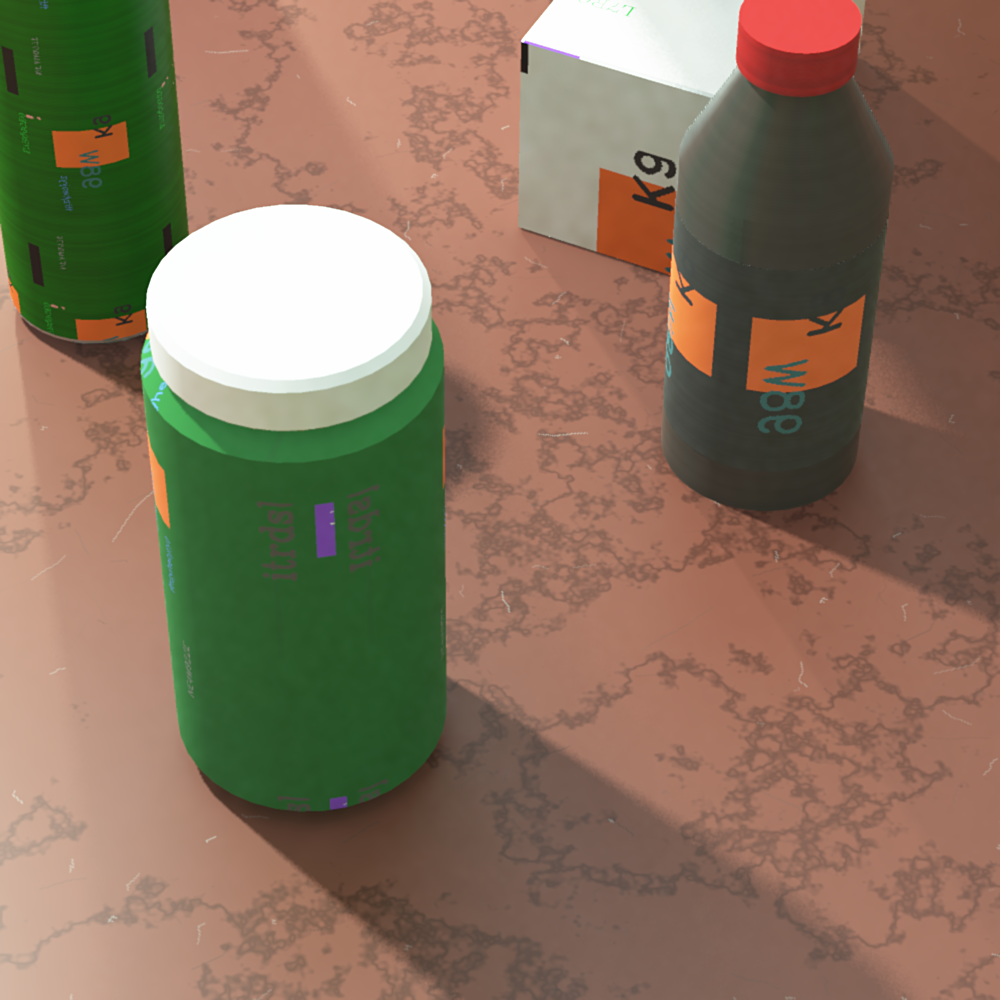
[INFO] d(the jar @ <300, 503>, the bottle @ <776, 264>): 0.160 meters
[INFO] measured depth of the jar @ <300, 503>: 0.644 meters
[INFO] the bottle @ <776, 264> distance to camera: 0.741 meters
